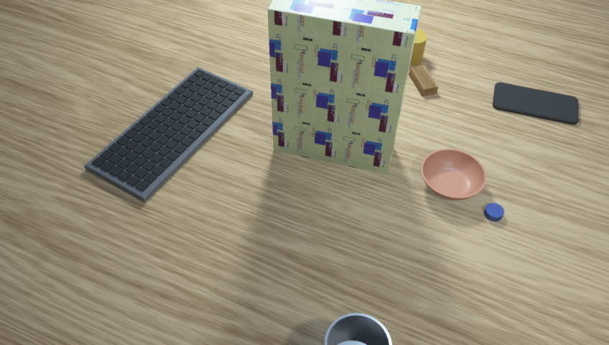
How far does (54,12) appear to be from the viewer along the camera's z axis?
1243 millimetres

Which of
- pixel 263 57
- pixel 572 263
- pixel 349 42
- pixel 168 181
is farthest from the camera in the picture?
pixel 263 57

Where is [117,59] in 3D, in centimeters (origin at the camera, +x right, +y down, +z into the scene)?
(-37.4, -22.6, 114.4)

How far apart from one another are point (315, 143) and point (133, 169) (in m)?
0.302

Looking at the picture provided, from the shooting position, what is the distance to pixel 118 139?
38.78 inches

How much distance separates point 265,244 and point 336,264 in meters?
0.112

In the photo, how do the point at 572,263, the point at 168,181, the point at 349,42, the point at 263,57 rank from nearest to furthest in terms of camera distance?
the point at 349,42 → the point at 572,263 → the point at 168,181 → the point at 263,57

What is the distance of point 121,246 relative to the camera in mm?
862

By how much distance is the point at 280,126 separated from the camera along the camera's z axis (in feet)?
3.087

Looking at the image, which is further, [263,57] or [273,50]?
[263,57]

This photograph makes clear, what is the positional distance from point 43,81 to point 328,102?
0.587 meters

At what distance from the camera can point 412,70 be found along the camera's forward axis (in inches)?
43.53

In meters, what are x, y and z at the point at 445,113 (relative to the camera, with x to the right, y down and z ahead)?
(0.260, -0.108, 1.056)

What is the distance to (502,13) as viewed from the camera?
126.4 centimetres

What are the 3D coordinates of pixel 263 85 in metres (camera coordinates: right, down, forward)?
(-0.079, -0.166, 1.099)

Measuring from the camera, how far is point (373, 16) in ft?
2.510

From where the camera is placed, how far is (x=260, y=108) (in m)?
1.059

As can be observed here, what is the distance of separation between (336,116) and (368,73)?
0.103 meters

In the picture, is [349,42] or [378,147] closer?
[349,42]

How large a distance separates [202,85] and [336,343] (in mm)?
553

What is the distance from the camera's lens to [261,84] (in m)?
1.102

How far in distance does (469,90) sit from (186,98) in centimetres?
53.6

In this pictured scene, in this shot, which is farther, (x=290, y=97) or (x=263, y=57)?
(x=263, y=57)
